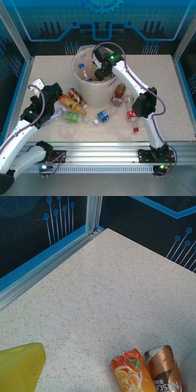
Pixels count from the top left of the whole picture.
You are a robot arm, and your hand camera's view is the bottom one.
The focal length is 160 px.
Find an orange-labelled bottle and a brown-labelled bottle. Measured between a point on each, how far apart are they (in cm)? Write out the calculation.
Orange-labelled bottle: at (130, 371), depth ≈ 27.3 cm
Brown-labelled bottle: at (165, 371), depth ≈ 28.8 cm
Difference across the image ≈ 6.5 cm
Depth difference = 28.8 - 27.3 = 1.5 cm
Straight-line distance = √(difference across the image² + depth difference²) = √(6.5² + 1.5²) = 6.7 cm
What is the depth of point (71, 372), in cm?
30.2
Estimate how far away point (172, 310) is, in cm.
45.0
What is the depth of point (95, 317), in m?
0.38
